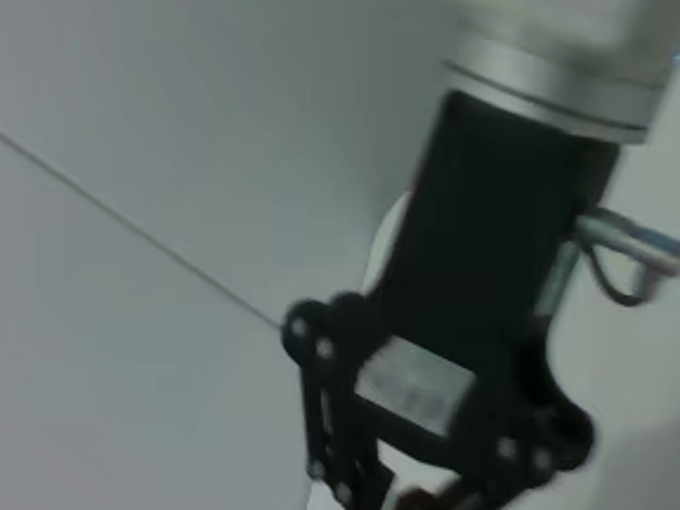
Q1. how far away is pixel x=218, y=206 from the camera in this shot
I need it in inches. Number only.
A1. 29.8

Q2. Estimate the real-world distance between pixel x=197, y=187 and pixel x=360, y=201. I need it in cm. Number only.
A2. 11.8

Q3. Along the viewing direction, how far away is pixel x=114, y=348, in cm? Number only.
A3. 68.8

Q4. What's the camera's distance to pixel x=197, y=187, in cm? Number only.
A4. 75.1

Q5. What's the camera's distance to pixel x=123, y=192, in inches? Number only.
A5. 28.2

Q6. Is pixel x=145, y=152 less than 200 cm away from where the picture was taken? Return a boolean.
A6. true

